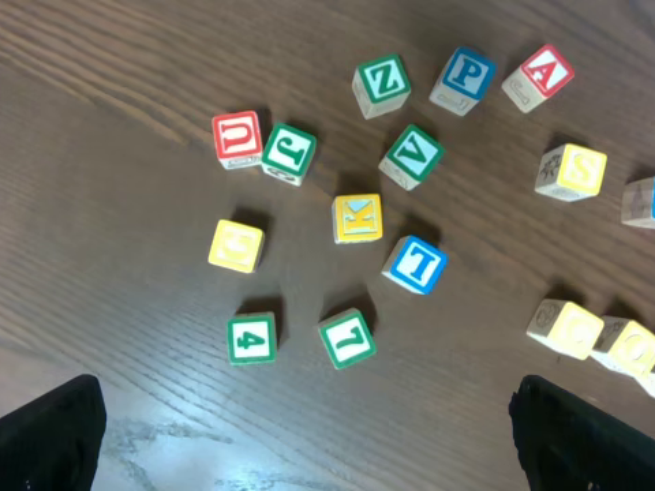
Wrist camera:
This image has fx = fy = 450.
<question>is the plain wooden cube near (564, 328) left or right of the yellow block near (236, 244) in this picture?</question>
<answer>right</answer>
<question>To keep away from the green-lettered cube near (251, 329), should the gripper head left or head right?</question>
<answer>right</answer>
<question>Does a 0.29 m forward stroke of the gripper carry the fingertips past the green-lettered cube near (251, 329)? Return a boolean.</question>
<answer>true</answer>
